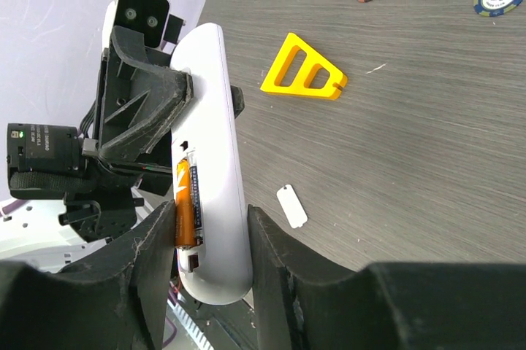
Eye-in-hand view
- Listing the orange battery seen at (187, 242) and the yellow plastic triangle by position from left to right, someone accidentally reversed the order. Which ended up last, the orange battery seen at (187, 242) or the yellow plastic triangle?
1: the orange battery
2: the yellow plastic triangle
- 1
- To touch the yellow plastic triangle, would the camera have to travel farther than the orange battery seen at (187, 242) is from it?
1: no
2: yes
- 2
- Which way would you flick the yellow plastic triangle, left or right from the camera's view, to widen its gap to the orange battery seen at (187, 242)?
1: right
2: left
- 1
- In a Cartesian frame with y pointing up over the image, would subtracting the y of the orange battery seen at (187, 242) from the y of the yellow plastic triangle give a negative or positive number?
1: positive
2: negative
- 1
